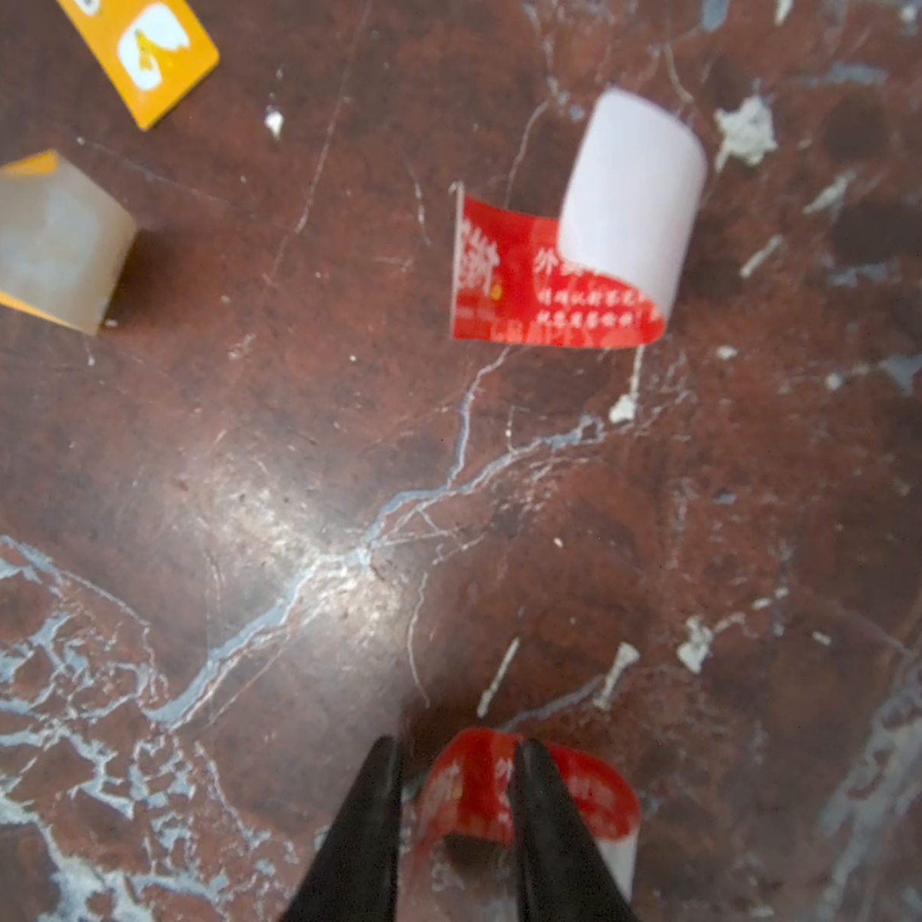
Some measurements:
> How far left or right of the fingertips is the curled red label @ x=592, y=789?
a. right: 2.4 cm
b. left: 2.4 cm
a.
